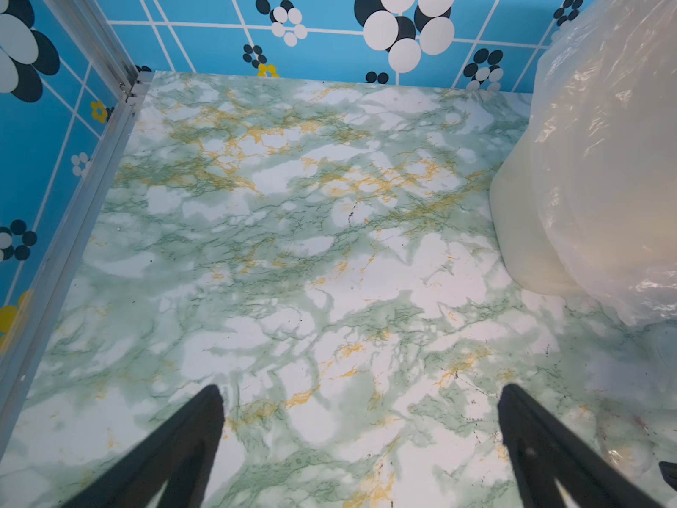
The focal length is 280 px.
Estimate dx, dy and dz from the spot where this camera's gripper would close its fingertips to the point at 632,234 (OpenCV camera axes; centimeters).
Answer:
(18.7, -5.7, 7.7)

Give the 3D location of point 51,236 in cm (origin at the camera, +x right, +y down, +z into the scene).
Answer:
(-35.8, -2.1, 37.9)

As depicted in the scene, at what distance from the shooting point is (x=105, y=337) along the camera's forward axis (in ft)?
1.068

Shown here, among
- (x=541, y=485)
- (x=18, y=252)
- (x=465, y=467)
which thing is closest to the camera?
(x=541, y=485)

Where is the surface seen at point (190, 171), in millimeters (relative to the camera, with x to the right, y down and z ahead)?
(-205, -110, 405)

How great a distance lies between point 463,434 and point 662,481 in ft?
0.694

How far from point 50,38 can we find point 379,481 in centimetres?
60.8

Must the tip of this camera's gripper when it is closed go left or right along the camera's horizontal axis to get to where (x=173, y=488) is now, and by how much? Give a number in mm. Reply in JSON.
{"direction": "left", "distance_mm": 51}

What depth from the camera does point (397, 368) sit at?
321mm

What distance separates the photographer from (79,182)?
407 mm

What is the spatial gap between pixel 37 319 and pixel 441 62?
656 millimetres

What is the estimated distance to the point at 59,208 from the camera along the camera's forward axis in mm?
385

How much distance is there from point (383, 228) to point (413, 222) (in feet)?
0.144

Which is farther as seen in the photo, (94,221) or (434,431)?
(94,221)

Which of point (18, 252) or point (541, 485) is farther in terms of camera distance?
point (18, 252)

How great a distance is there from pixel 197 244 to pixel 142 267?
0.064 m

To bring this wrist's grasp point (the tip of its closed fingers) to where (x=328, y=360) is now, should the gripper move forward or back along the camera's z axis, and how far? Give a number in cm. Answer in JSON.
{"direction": "forward", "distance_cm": 22.5}

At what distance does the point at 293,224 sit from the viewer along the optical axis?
1.247ft

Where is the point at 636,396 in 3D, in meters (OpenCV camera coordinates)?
(0.347, 0.155, 0.317)

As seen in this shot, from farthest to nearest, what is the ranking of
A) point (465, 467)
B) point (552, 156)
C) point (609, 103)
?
point (465, 467) → point (552, 156) → point (609, 103)

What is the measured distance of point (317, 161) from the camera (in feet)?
1.373

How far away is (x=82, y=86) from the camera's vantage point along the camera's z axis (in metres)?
0.402

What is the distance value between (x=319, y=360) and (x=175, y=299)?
17.8cm

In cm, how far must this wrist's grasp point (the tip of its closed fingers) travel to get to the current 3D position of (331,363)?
23.3

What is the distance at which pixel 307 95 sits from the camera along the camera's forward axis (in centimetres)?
47.0

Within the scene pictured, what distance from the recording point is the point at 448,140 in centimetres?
44.7

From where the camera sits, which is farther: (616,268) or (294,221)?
(294,221)
